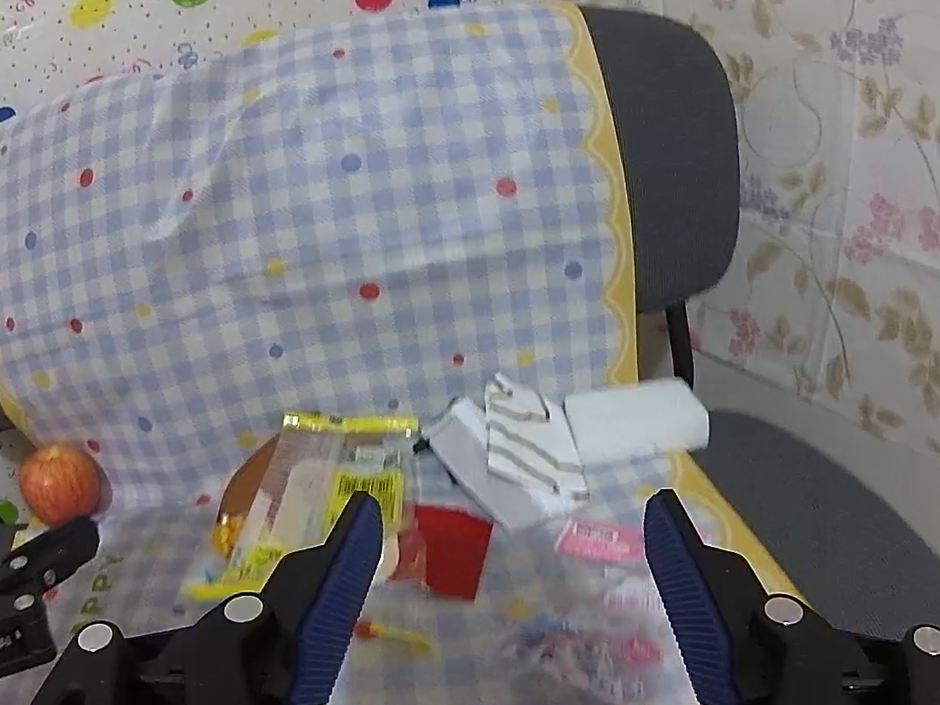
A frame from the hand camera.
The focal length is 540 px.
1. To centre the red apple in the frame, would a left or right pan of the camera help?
Left.
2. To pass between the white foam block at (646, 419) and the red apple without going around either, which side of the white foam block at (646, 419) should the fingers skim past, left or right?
Left.
